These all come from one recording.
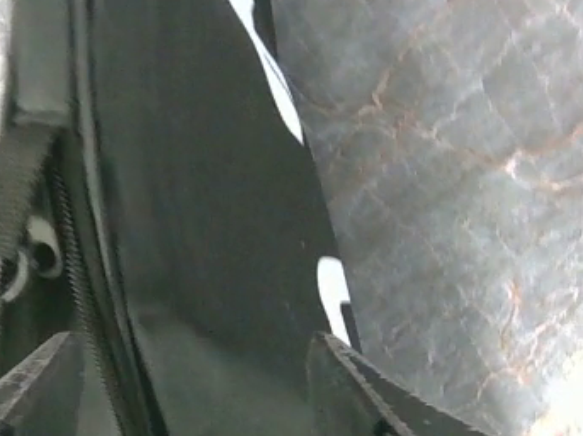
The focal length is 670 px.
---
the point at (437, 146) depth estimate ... 31.6 cm.
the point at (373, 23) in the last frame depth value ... 33.0 cm.
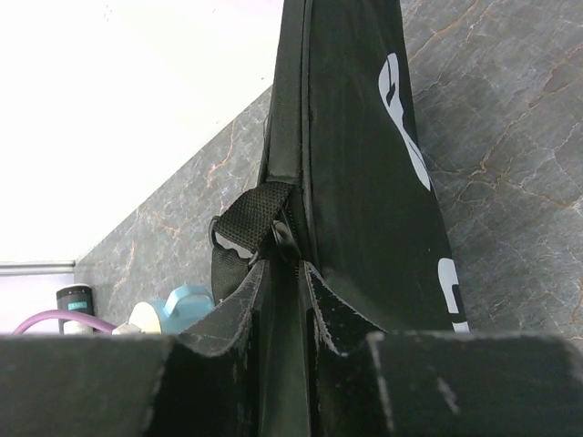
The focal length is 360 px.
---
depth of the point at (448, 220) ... 29.9 cm.
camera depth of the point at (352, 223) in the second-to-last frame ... 32.7 cm.
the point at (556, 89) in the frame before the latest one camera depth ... 30.1 cm.
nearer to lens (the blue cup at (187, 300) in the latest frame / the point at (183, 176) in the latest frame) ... The blue cup at (187, 300) in the latest frame.
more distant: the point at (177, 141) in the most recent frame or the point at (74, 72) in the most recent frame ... The point at (177, 141) in the most recent frame.
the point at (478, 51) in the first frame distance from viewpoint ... 31.3 cm.
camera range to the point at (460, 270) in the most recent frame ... 29.0 cm.
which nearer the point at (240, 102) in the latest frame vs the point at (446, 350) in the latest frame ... The point at (446, 350) in the latest frame.
